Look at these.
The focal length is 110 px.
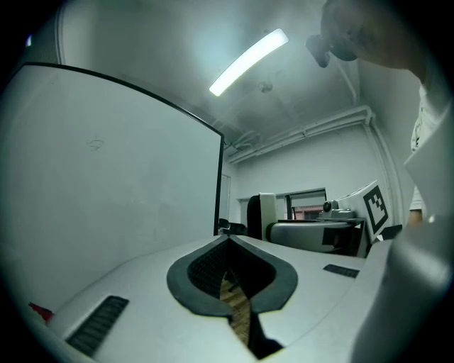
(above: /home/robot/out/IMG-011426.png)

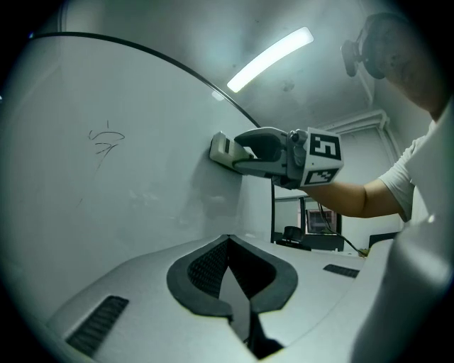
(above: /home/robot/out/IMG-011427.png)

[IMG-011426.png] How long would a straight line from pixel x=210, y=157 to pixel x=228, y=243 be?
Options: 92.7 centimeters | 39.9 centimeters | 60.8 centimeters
39.9 centimeters
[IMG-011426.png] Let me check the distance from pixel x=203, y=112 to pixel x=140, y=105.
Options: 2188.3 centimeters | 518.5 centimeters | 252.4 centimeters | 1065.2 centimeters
252.4 centimeters
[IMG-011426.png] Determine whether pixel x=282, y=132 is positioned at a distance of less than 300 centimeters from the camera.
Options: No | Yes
Yes
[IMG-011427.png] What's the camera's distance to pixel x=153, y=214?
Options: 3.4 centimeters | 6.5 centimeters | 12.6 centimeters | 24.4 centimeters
12.6 centimeters
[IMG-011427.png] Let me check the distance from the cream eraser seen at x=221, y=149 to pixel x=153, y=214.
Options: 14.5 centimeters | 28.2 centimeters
14.5 centimeters
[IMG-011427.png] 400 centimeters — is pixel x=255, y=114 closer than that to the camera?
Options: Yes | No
Yes
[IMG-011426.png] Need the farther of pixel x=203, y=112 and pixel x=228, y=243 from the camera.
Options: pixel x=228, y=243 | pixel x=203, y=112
pixel x=203, y=112
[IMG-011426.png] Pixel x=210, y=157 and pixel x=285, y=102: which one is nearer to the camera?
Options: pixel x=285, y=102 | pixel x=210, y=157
pixel x=210, y=157
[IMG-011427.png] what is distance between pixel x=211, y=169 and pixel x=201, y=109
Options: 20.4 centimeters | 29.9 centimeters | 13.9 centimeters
13.9 centimeters
